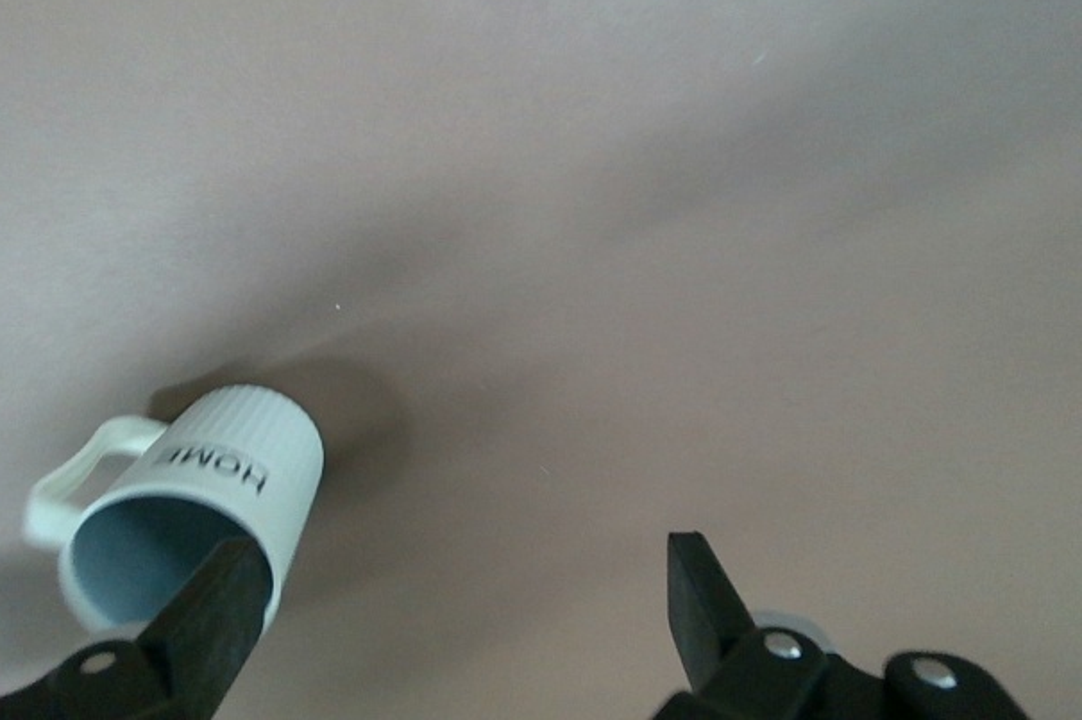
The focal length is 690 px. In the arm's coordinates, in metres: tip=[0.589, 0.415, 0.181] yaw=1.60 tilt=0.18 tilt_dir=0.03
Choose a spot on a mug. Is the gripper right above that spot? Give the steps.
Mug: pixel (233, 468)
Spot straight below the gripper: (487, 309)
Error right in the picture ≈ -0.105 m
Error up in the picture ≈ -0.047 m
Picture right, in the arm's axes = (cos(yaw), sin(yaw)) = (cos(1.60), sin(1.60)) = (-0.029, 1.000)
Picture up, in the arm's axes = (-sin(yaw), cos(yaw)) = (-1.000, -0.029)
Move = error right * picture right + error up * picture up = -0.105 * (-0.029, 1.000) + (-0.047) * (-1.000, -0.029) = (0.050, -0.104) m
Goal = tip + move = (0.589, 0.415) + (0.050, -0.104) = (0.639, 0.311) m
Distance to move = sqrt(0.050^2 + (-0.104)^2) = 0.115 m
Lined up (within 0.02 m)? 0.115 >= 0.02, so no
